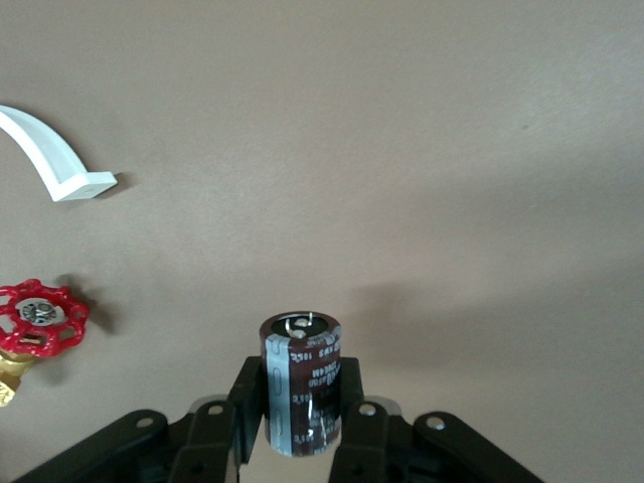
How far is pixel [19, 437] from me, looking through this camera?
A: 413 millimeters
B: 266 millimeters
B

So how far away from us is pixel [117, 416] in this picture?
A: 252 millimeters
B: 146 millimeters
A

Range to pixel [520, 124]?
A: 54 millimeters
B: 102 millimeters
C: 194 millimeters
C

